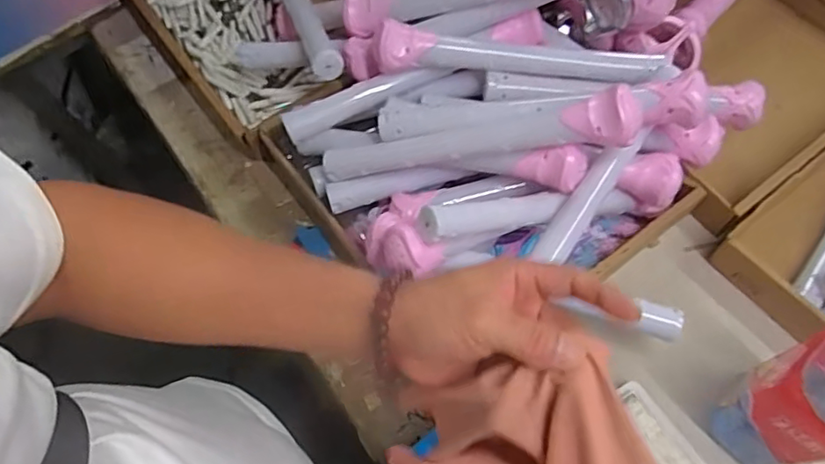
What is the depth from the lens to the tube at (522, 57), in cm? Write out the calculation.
Edges: (376, 46), (667, 59)
Physical span across the view ≈ 30.0 cm
Apparent span = sqrt((667 - 376)^2 + (59 - 46)^2) = 291 px
Focal length ≈ 580 px
Depth = focal length * physical span / apparent span = 580 * 30.0 / 291 = 59.8 cm
